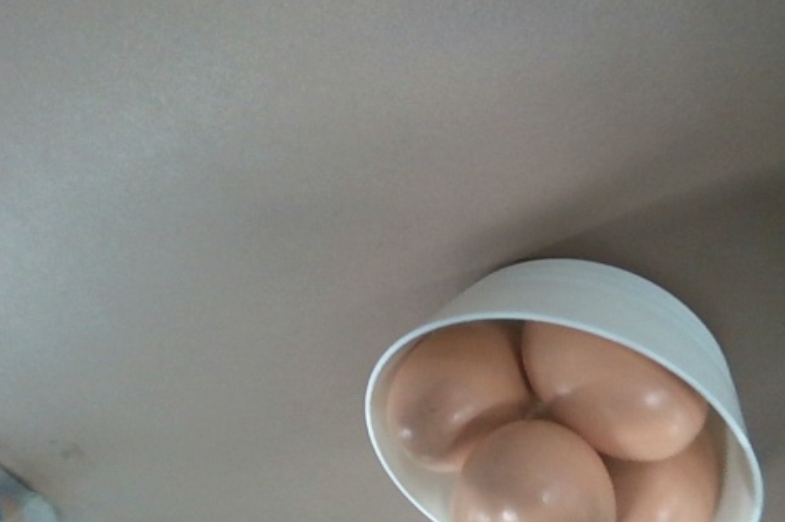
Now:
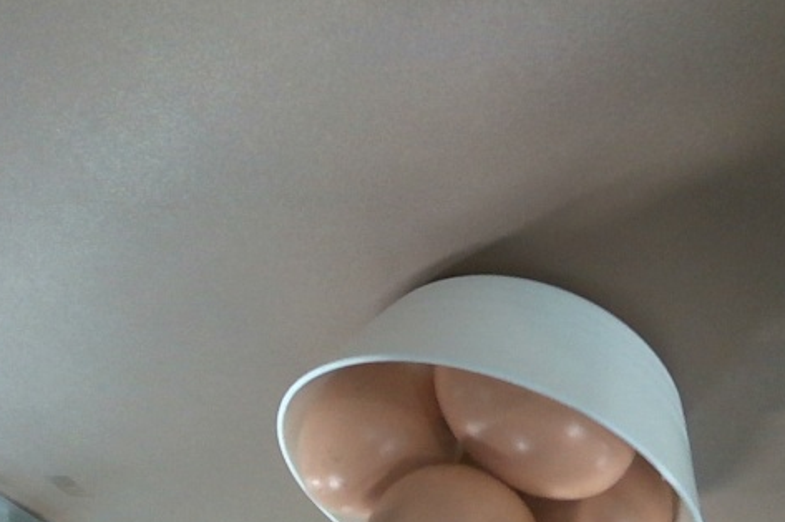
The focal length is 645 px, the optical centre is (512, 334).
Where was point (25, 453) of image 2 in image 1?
[34, 415]
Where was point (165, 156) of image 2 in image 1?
[281, 126]
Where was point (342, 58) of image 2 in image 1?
[481, 53]
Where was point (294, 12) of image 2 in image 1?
[446, 8]
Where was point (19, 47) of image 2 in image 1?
[166, 14]
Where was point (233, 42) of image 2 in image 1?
[380, 28]
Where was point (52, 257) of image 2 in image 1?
[132, 214]
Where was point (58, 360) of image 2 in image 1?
[105, 318]
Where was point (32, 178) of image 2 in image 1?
[137, 135]
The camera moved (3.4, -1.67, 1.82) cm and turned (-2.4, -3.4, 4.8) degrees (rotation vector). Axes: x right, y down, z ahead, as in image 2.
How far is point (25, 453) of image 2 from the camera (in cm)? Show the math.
Match in image 1: (34, 415)
Lens distortion: small
With the camera's turn undone = (34, 415) rotated by (2.4, 3.4, -4.8) degrees = (100, 421)
Parallax in x = 100 − 25 = 75 px
Pixels from centre = 100 − 512 = -412 px
Depth = (focal length × move right − pixels from centre × move ahead) ÷ parallax = (645 × 3.4 − (-412) × 1.82) ÷ 75 = (2193 − (-749.84)) ÷ 75 = 2942.84 ÷ 75 = 39.2 cm
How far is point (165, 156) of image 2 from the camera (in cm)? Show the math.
Match in image 1: (281, 126)
Lens distortion: small
With the camera's turn undone = (281, 126) rotated by (2.4, 3.4, -4.8) degrees = (303, 119)
Parallax in x = 303 − 165 = 138 px
Pixels from centre = 303 − 512 = -209 px
Depth = (focal length × move right − pixels from centre × move ahead) ÷ parallax = (645 × 3.4 − (-209) × 1.82) ÷ 138 = (2193 − (-380.38)) ÷ 138 = 2573.38 ÷ 138 = 18.6 cm
